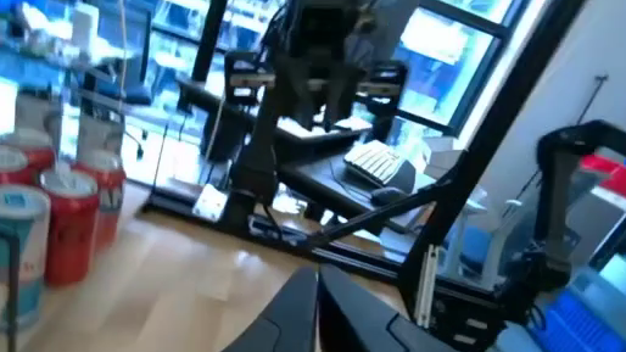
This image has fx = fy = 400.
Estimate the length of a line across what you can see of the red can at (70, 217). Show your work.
Actual size ~ 12.9 cm
Endpoints: (68, 170), (74, 283)
Size in pixels = sqrt((74 - 68)**2 + (283 - 170)**2) = 113 px
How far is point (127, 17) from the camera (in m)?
2.989
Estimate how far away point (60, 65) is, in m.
1.732
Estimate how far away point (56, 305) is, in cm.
42.5
